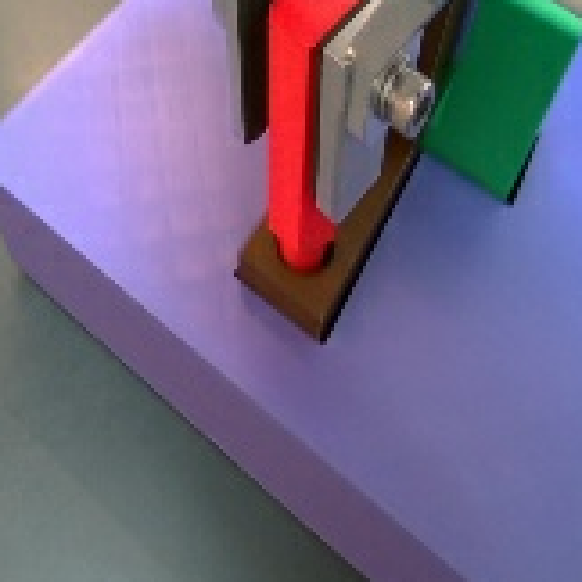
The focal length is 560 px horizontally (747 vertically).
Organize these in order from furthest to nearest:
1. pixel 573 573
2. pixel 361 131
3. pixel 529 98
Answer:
pixel 529 98, pixel 573 573, pixel 361 131

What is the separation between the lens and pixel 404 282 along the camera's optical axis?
182 millimetres

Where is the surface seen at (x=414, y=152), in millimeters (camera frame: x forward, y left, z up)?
(199, -44, 37)

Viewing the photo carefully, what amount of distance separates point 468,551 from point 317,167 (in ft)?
0.28

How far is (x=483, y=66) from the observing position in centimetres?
17.5

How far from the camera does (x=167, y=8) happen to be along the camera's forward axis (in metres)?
0.23

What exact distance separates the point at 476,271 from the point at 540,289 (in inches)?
0.84

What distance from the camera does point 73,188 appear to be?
18.6 centimetres

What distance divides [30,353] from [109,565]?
7.1 cm

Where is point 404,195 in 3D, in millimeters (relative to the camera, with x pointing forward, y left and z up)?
(197, -39, 25)

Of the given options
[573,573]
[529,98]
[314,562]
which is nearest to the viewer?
[573,573]

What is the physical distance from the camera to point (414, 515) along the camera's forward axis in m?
0.15

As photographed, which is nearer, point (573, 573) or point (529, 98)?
point (573, 573)

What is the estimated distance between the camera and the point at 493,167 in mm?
193

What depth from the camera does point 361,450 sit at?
0.16 metres

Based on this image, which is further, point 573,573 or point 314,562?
point 314,562

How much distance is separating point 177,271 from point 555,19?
0.12m

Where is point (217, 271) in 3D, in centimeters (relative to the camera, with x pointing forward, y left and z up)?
(17.8, 2.3, 0.5)

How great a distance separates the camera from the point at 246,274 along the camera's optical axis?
0.570 ft

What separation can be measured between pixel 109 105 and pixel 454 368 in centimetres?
13.9

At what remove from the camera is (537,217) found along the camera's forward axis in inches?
7.78

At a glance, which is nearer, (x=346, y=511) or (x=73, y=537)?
(x=346, y=511)

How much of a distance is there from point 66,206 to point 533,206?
16.1cm
